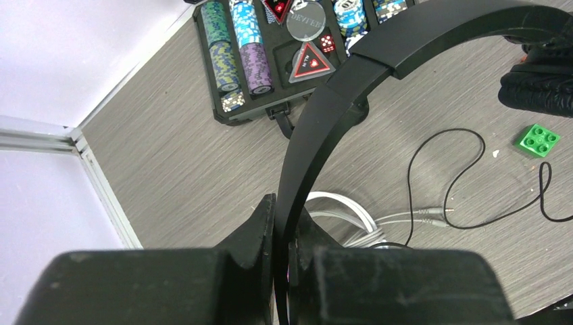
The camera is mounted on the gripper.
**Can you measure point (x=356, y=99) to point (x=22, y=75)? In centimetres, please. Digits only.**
63.5

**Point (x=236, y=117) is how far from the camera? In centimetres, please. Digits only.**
46.1

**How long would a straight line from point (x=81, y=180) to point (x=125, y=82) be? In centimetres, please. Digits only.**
25.3

